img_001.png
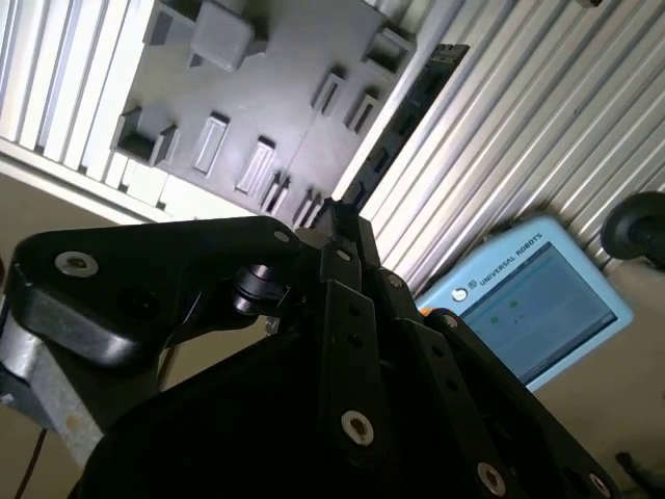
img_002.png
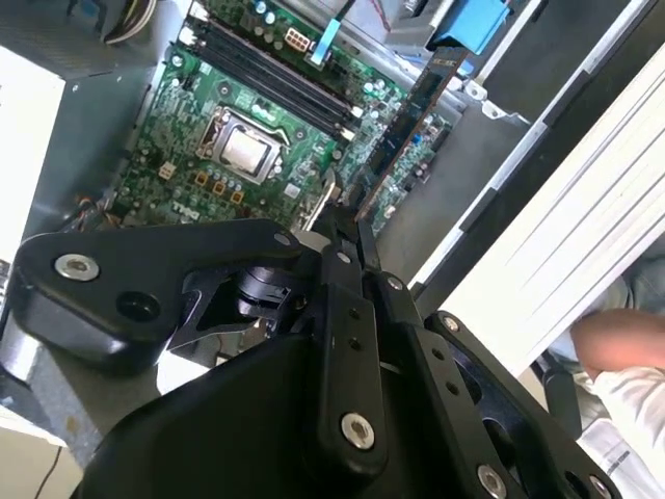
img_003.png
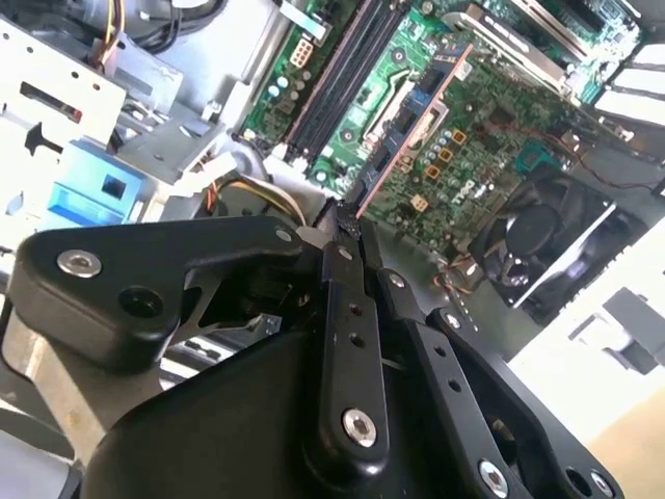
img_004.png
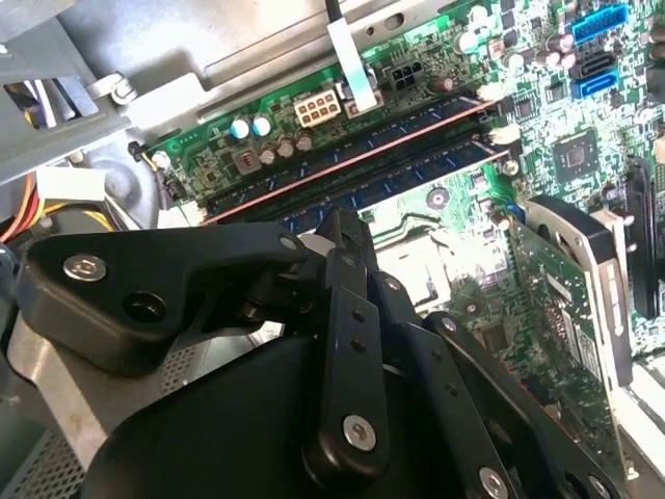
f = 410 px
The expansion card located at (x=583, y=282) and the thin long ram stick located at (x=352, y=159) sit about 10.3 centimetres from each other.
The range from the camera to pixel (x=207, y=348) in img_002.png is 30.9 centimetres.
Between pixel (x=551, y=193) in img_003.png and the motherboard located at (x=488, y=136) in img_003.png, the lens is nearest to pixel (x=551, y=193) in img_003.png.
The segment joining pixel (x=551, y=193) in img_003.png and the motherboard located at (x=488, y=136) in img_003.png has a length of 9.0 centimetres.
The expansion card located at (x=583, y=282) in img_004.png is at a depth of 15.9 centimetres.
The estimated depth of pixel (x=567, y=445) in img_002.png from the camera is 8.6 centimetres.
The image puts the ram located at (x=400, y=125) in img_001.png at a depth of 16.0 centimetres.
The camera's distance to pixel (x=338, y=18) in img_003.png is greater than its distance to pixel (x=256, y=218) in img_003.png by 20.3 centimetres.
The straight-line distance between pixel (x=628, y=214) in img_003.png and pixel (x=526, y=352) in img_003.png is 10.9 centimetres.
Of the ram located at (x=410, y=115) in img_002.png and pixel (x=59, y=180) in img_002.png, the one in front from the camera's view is the ram located at (x=410, y=115) in img_002.png.
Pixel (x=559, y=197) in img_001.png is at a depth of 43.9 centimetres.
